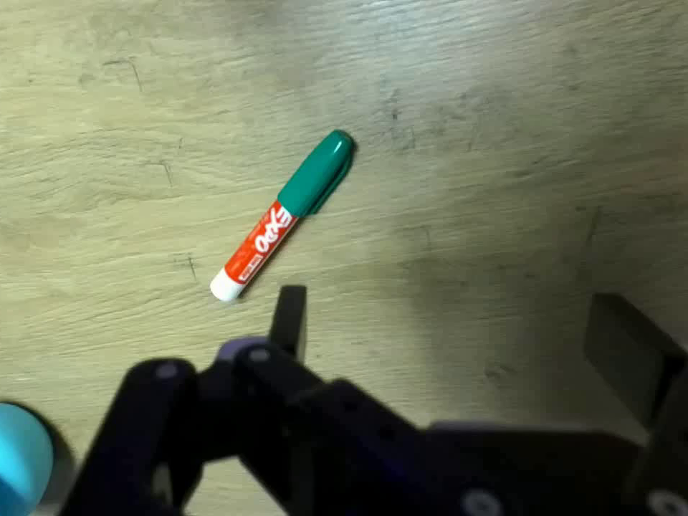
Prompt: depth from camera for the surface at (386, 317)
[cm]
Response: 32.8

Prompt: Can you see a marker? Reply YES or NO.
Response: YES

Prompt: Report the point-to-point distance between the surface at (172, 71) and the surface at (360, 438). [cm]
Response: 27.3

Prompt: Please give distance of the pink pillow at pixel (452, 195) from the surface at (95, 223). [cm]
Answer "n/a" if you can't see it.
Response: n/a

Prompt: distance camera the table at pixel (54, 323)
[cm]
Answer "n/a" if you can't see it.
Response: 38.7

